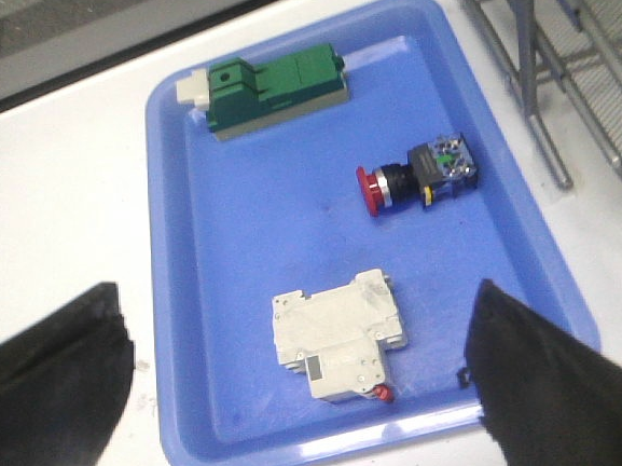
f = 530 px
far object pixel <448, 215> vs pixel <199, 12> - pixel <199, 12>
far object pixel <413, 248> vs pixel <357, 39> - pixel <357, 39>
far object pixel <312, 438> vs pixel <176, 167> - pixel <176, 167>
